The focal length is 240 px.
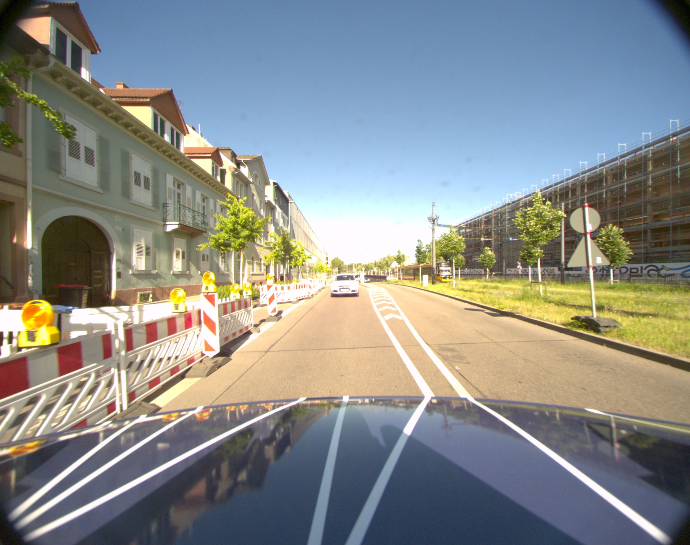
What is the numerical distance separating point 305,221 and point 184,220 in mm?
53591

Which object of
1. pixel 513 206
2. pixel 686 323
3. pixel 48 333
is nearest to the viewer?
pixel 48 333

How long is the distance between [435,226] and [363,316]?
71.0ft

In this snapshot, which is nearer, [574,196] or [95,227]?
[95,227]

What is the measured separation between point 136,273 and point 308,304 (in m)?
8.34

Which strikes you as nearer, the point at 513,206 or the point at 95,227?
the point at 95,227

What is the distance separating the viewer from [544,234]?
12016 mm

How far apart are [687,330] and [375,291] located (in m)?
17.0

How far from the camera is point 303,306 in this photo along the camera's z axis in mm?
12911

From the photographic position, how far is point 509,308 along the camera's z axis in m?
9.39

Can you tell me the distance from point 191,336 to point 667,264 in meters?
48.1

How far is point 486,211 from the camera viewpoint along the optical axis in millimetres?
73818

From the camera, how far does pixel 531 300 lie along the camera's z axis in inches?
450

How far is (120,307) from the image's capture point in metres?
10.7

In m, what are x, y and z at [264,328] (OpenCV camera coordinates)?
(-2.63, 1.72, 7.81)

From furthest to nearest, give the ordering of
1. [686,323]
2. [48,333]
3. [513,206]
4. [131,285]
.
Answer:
[513,206] → [131,285] → [686,323] → [48,333]

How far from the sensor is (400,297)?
15.8 m

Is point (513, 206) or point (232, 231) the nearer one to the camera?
point (232, 231)

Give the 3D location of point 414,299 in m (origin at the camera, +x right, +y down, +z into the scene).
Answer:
(4.10, 1.46, 14.63)

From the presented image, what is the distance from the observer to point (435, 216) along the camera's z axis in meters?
27.5

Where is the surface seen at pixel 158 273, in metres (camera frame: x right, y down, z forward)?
(-10.08, -0.09, 13.03)

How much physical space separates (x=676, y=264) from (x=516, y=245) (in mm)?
36941

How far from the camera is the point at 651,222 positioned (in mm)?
36246
